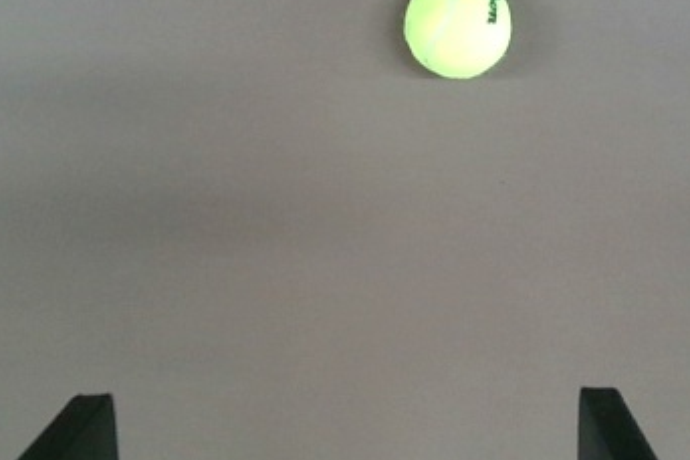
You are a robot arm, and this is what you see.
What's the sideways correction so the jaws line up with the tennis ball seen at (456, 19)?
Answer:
right by 43 millimetres
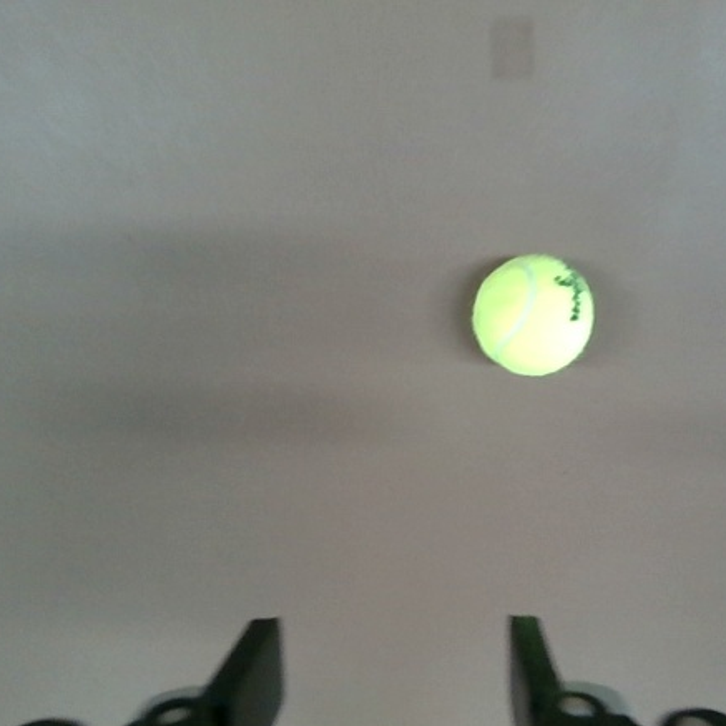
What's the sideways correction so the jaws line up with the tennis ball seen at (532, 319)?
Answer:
right by 63 millimetres
